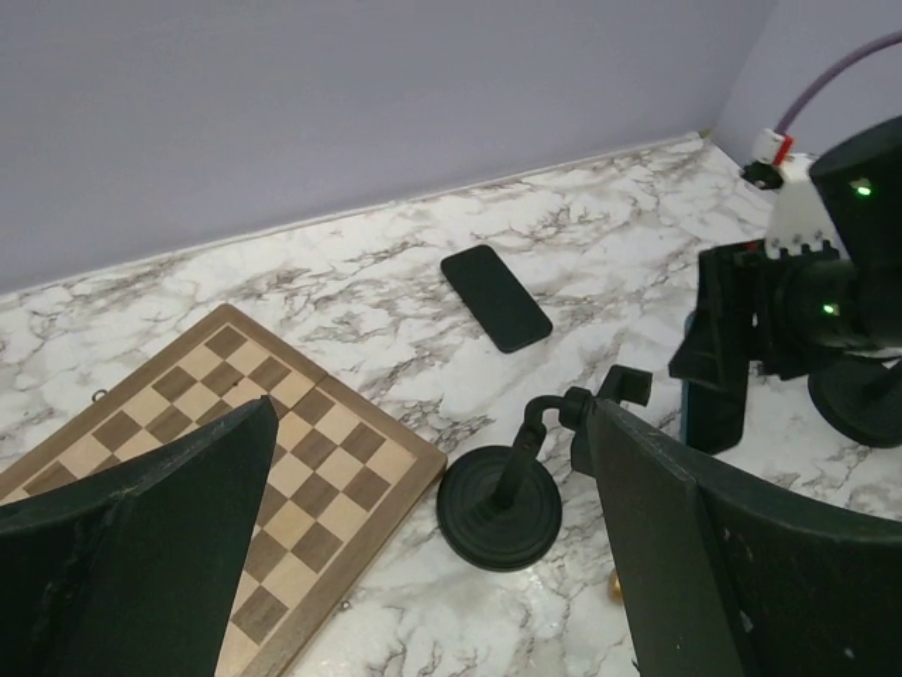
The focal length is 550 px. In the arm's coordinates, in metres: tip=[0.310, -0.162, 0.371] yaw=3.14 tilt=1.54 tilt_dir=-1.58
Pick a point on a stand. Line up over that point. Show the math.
Stand: pixel (499, 508)
Going straight down, the gripper lands at: (406, 648)
Offset right in the picture: about 0.075 m
Offset up in the picture: about 0.106 m
Picture right, in the arm's axes = (cos(yaw), sin(yaw)) = (cos(3.14), sin(3.14)) = (-1.000, 0.002)
Picture up, in the arm's axes = (-sin(yaw), cos(yaw)) = (-0.002, -1.000)
Move = offset right * picture right + offset up * picture up = 0.075 * (-1.000, 0.002) + 0.106 * (-0.002, -1.000) = (-0.075, -0.106) m
Target = tip + move = (0.310, -0.162) + (-0.075, -0.106) = (0.235, -0.268) m
Length of the move = sqrt((-0.075)^2 + (-0.106)^2) = 0.130 m
Already lined up (within 0.02 m)? 0.130 >= 0.02, so no
